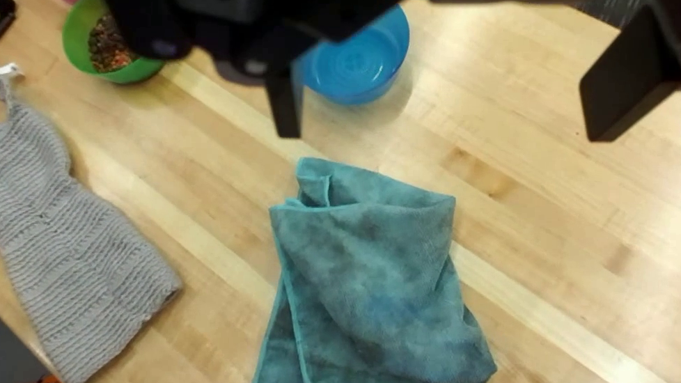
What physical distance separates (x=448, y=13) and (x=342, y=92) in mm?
133

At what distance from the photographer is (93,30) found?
0.531 meters

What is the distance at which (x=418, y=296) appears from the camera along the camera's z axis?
403 mm

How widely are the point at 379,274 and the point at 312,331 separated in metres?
0.075

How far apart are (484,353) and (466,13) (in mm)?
307

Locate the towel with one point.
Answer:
(379, 288)

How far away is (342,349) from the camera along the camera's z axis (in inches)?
16.44

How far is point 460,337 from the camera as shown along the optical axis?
39.2cm

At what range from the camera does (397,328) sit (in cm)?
39.2

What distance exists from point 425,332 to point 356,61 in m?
0.248

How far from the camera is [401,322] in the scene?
394 millimetres

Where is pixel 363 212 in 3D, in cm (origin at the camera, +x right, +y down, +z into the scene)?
(1.9, 1.6, 41.3)

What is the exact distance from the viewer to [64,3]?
1.875ft

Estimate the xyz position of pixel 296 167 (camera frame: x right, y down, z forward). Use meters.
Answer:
(-0.039, -0.022, 0.459)

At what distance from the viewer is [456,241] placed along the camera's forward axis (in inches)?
17.37
